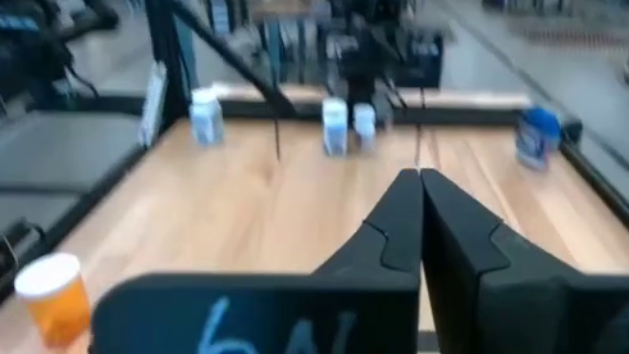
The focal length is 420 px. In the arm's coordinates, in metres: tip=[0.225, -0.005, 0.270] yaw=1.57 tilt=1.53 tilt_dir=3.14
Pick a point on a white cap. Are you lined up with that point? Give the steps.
White cap: pixel (50, 273)
Spot straight below the gripper: below the image
Gap right in the image ≈ -0.290 m
Gap up in the image ≈ 0.189 m
Image right, in the arm's axes = (cos(yaw), sin(yaw)) = (cos(1.57), sin(1.57)) = (0.001, 1.000)
Image up, in the arm's axes = (-sin(yaw), cos(yaw)) = (-1.000, 0.001)
Move = gap right * image right + gap up * image up = -0.290 * (0.001, 1.000) + 0.189 * (-1.000, 0.001) = (-0.189, -0.290) m
Goal = tip + move = (0.225, -0.005) + (-0.189, -0.290) = (0.036, -0.295) m
Length of the move = sqrt((-0.189)^2 + (-0.290)^2) = 0.346 m
Lined up (within 0.02 m)? 0.346 >= 0.02, so no
